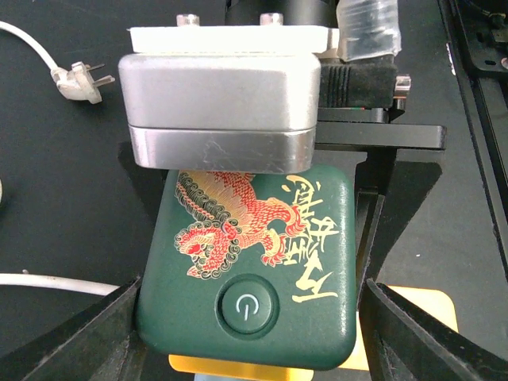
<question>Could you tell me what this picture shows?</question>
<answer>A robot gripper is over a green box-like object decorated with a red and gold mythical creature, gold characters and a round power-symbol button, with white cables and a plug on the dark surface nearby.</answer>
<question>How far must the fingertips go to be at the green cube at pixel (262, 262)? Reply in plain English.</question>
<answer>Estimated at 2.0 cm.</answer>
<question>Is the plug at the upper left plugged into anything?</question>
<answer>No, it's unplugged</answer>
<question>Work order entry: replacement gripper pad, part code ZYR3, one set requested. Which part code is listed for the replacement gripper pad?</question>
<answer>ZYR3</answer>
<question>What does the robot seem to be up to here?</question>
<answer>It seems to be gripping or reaching for the decorated green object.</answer>
